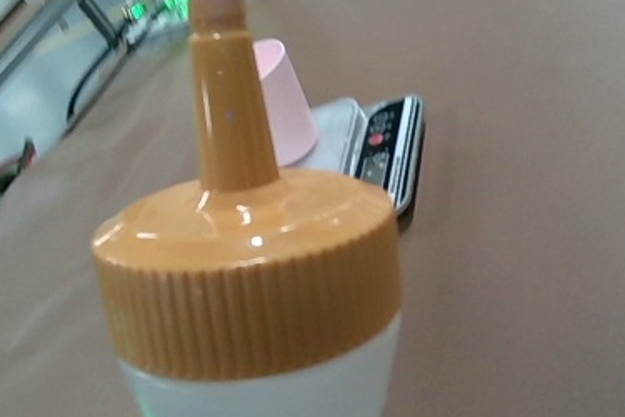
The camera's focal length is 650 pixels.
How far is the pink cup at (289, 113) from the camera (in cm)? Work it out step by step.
True size: about 9.6 cm
Endpoints: (275, 40), (299, 158)
Apparent size = sqrt((299 - 275)^2 + (158 - 40)^2) = 120 px
Distance = focal length * true size / apparent size = 650 * 9.6 / 120 = 52.0 cm
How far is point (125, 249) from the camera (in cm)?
10.0
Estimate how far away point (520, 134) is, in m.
0.505
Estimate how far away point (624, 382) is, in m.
0.334
